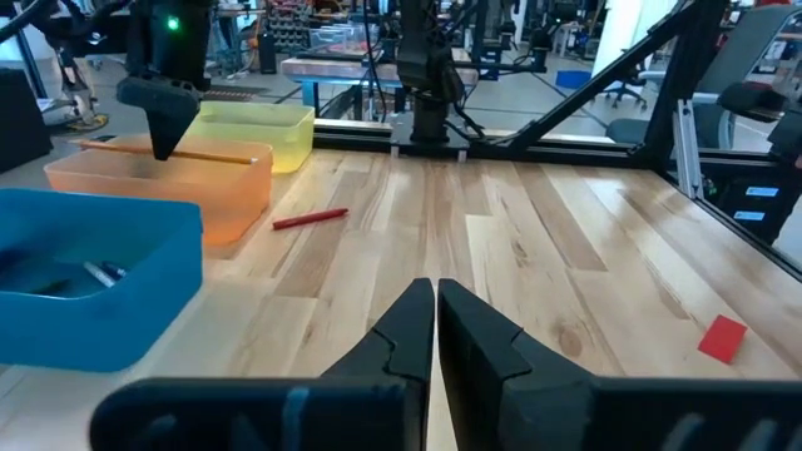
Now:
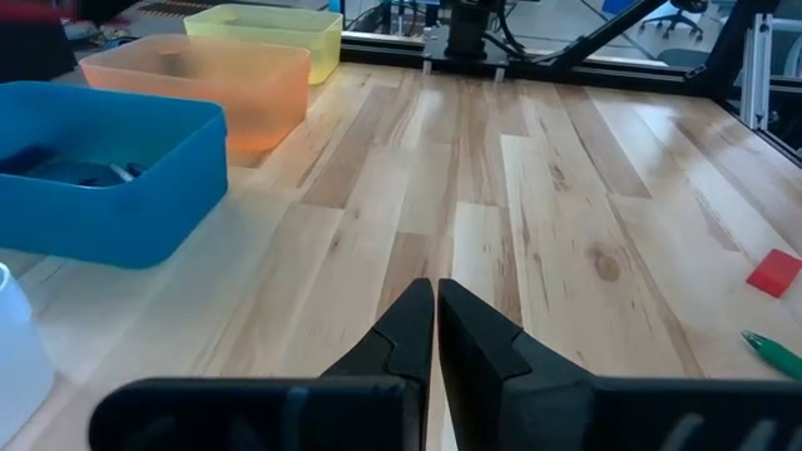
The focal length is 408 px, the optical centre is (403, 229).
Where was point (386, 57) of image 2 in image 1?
[356, 143]
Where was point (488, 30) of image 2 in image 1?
[448, 118]
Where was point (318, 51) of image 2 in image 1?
[292, 143]
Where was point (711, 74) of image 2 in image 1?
[649, 149]
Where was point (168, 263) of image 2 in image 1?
[140, 365]
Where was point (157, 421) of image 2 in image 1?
on the gripper
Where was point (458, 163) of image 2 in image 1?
[425, 245]
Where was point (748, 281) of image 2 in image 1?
[699, 348]
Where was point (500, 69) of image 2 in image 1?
[462, 151]
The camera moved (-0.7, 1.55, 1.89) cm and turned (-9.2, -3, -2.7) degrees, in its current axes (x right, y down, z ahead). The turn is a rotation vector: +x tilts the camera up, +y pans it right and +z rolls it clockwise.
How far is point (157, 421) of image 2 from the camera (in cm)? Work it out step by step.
In image 1: it moves with the camera, so can't triangulate
Depth by eye ~ 3.4 cm
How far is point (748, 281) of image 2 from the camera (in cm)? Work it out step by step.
In image 1: (699, 348)
Lens distortion: small
Without the rotation = (699, 348) rotated by (9.2, 3, 2.7) degrees = (717, 297)
Disparity in x = 717 - 748 = -31 px
Pixels from centre = 717 - 403 = 314 px
Depth = (focal length * move right - pixels from centre * move ahead) / disparity = (408 * (-0.7) - 314 * 1.89) / (-31) = (-285.6 - 593.46) / (-31) = -879.06 / (-31) = 28.4 cm
